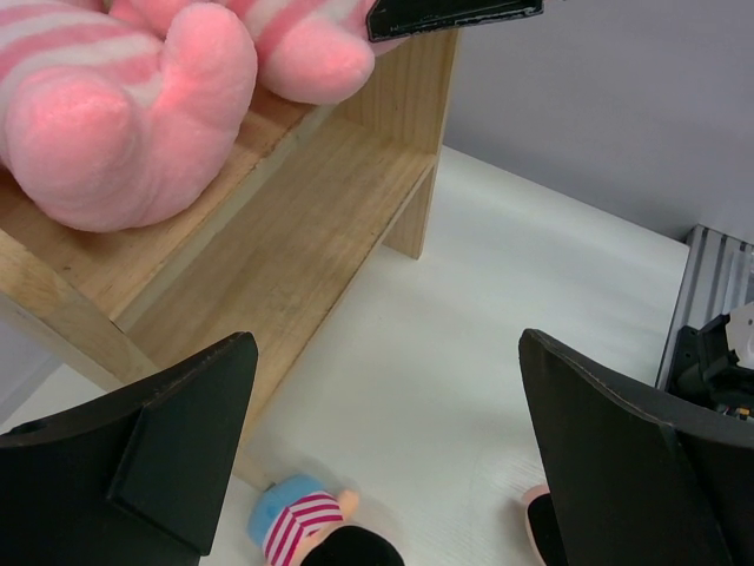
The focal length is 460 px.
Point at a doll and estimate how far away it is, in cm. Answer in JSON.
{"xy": [121, 120], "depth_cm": 13.6}
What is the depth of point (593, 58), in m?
0.66
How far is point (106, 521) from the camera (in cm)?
7.3
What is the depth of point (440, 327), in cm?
65.5
